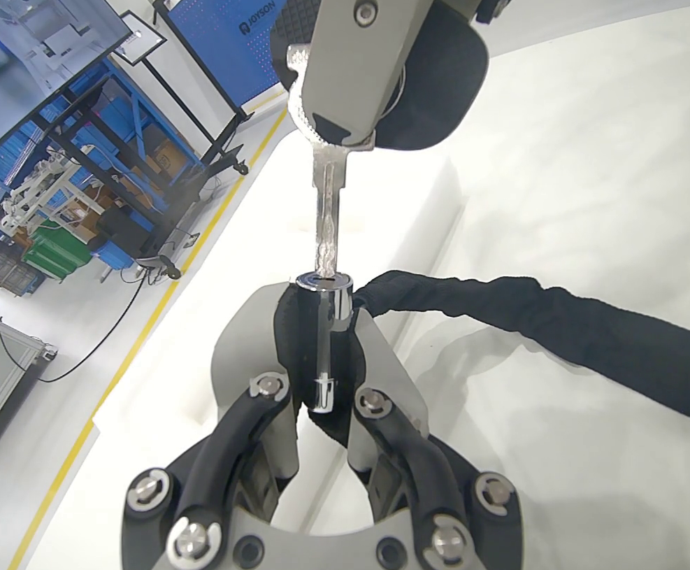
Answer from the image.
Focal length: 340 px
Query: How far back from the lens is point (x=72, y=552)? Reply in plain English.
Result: It's roughly 0.23 metres from the lens.
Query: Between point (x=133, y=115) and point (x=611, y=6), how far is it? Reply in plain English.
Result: Looks like 2.99 metres.
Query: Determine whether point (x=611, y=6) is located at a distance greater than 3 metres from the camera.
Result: No.
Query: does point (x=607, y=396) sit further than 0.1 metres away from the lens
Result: Yes.
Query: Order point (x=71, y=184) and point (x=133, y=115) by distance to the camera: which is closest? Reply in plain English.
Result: The nearer one is point (x=71, y=184).
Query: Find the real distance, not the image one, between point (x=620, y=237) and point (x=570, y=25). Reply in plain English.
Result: Estimated: 1.96 metres.
